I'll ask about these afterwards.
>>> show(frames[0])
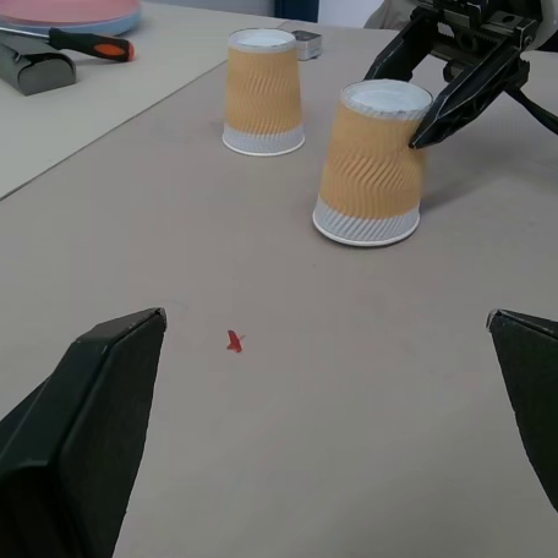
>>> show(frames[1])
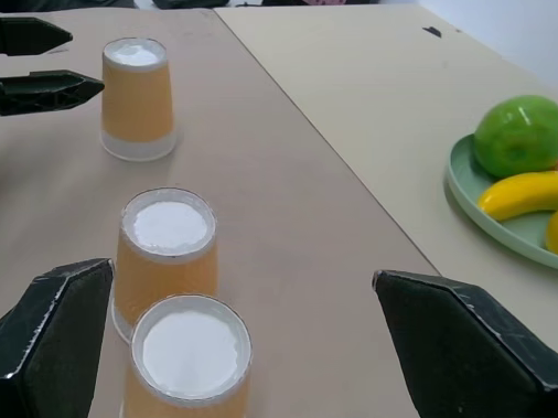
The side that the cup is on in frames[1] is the left.
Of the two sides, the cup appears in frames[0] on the right.
